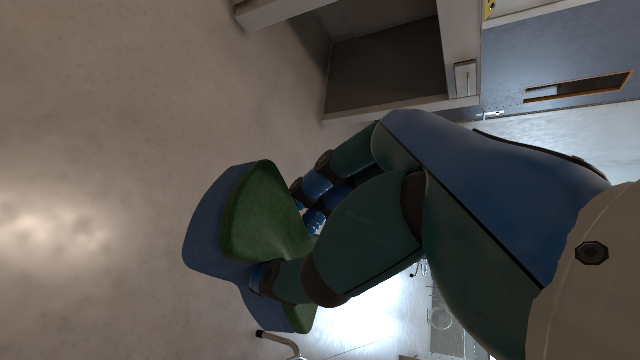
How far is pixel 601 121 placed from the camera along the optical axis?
101.39 inches

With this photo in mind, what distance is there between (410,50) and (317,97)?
61.6 centimetres

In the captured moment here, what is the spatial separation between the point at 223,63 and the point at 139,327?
932mm

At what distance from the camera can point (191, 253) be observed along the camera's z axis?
138 millimetres

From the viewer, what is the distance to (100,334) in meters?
0.723

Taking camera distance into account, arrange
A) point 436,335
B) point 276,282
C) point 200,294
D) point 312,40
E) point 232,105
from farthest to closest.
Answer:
point 436,335 > point 312,40 > point 232,105 > point 200,294 > point 276,282

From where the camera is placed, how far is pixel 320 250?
100 millimetres

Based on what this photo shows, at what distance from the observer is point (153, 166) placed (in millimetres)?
869

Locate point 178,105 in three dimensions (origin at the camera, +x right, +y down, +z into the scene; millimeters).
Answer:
(-460, -242, 956)

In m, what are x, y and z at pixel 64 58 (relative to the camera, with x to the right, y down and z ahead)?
(-0.598, -0.284, 0.688)

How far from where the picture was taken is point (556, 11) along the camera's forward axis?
5.576 ft

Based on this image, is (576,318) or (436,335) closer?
(576,318)

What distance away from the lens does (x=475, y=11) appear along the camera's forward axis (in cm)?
105.6

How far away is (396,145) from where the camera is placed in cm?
10.6

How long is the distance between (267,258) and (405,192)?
0.289ft

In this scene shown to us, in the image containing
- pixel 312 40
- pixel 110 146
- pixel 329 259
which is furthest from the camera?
pixel 312 40

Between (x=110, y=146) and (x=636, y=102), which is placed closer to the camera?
(x=110, y=146)

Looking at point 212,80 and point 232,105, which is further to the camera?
point 232,105

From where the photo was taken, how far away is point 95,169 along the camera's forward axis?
2.405 feet

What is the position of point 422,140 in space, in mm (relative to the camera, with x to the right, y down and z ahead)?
(33, -13, 94)

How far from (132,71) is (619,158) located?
434.7 cm

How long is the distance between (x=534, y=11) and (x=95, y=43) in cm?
213.6

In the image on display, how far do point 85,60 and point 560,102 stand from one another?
10.103 feet
